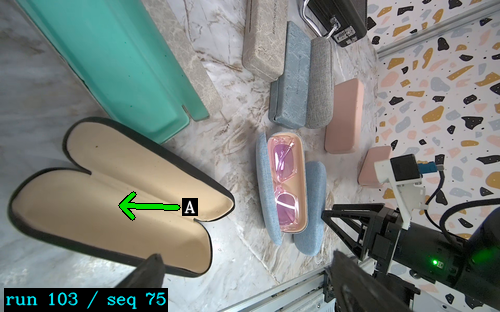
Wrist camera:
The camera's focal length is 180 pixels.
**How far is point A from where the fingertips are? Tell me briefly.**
approx 14.5 centimeters

